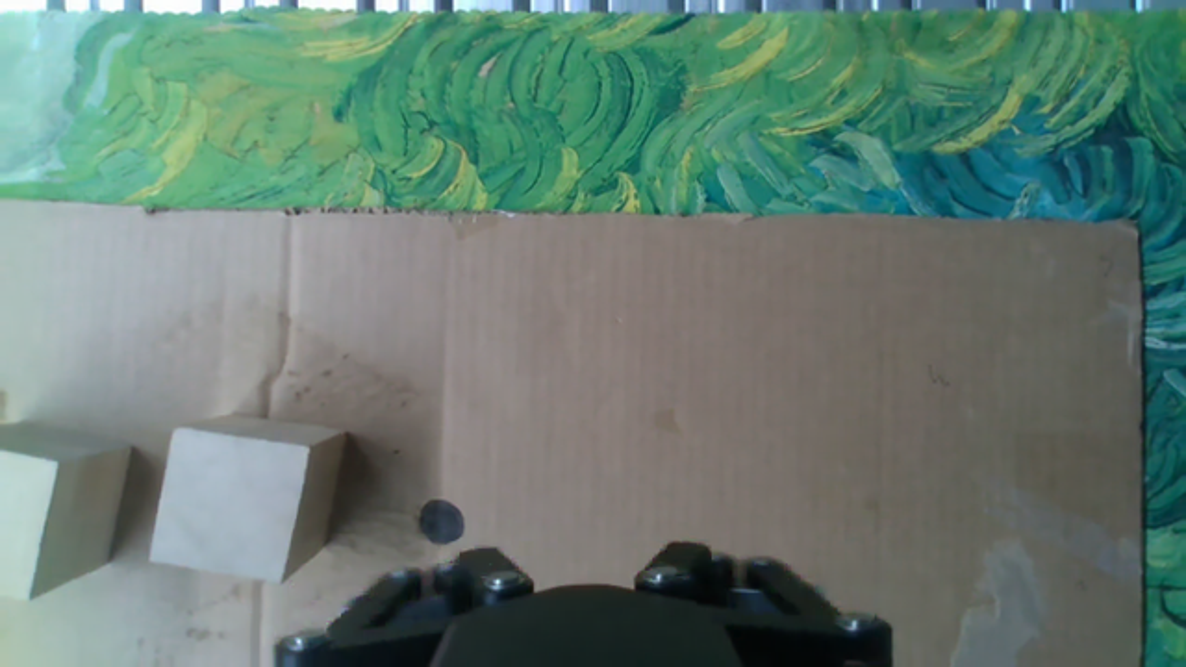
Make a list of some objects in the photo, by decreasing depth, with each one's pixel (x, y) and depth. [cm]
1. brown cardboard sheet: [934, 423], 42.3 cm
2. black round disc: [440, 521], 41.9 cm
3. white wooden cube: [62, 491], 36.5 cm
4. white wooden cube: [245, 497], 35.9 cm

